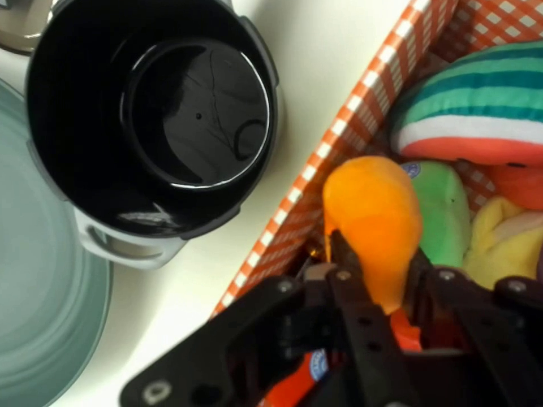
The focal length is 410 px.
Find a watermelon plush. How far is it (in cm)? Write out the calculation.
Pixel: (528, 101)
Opposite edges: (518, 164), (531, 41)
Apparent span = √((531 − 518)² + (164 − 41)²) = 124 px
Real span ≈ 5.2 cm
Distance from the camera = focal length × real span ÷ apparent span = 410 × 5.2 ÷ 124 = 17.2 cm
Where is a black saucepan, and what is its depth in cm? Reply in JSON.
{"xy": [155, 122], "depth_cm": 25.8}
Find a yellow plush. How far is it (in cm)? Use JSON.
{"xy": [501, 255], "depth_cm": 21.6}
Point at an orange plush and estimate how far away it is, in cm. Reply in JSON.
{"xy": [374, 198], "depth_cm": 14.9}
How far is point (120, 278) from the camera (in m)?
0.290
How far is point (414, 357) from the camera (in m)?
0.095
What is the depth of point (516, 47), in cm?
17.8
